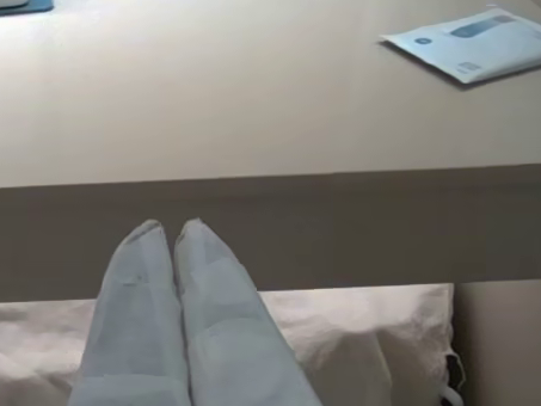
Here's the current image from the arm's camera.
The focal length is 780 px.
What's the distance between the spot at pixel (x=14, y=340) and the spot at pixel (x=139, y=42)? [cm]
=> Around 34.1 cm, point to point.
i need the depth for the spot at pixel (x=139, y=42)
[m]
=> It's about 0.668 m away.
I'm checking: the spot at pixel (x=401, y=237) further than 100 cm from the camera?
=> No.
